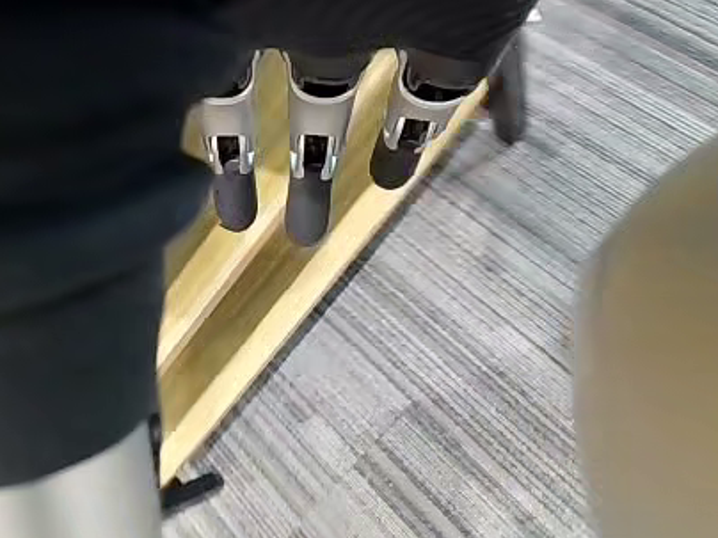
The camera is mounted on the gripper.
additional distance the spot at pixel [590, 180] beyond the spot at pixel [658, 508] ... 0.413 metres.
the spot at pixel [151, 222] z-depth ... 0.053 metres.
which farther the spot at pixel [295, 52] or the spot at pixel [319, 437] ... The spot at pixel [319, 437].
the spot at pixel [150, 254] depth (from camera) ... 0.056 metres.
